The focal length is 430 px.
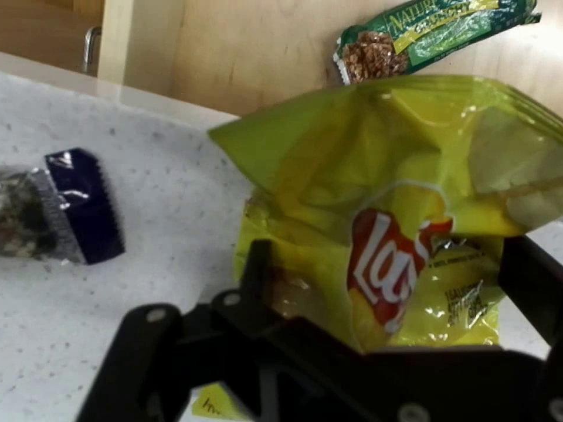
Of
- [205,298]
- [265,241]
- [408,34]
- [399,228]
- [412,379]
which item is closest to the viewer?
[412,379]

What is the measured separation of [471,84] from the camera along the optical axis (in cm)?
11.6

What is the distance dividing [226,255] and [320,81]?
174 mm

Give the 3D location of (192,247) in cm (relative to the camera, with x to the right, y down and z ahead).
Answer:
(-3.6, 1.5, 17.7)

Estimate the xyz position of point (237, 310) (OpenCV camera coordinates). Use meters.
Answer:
(-0.011, 0.026, 0.112)

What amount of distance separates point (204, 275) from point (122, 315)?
0.041 meters

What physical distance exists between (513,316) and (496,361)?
4.19 inches

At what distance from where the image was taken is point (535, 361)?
90mm

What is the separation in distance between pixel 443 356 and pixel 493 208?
0.059 metres

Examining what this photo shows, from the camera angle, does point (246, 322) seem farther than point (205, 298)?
No

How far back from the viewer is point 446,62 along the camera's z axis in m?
0.291

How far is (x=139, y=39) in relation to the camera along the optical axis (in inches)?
9.02

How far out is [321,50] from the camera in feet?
0.970

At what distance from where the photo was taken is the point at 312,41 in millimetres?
295

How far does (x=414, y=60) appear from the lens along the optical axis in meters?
0.272

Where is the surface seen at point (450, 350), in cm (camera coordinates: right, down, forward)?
(3.9, 3.2, 9.7)

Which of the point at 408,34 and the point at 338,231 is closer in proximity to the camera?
the point at 338,231

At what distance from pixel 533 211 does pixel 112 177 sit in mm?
149

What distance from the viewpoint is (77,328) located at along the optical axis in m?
0.193

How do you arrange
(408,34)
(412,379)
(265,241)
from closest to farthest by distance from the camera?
(412,379)
(265,241)
(408,34)

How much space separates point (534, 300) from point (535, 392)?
0.237 feet

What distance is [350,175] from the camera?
13.0 centimetres

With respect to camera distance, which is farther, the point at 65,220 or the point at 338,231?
the point at 65,220
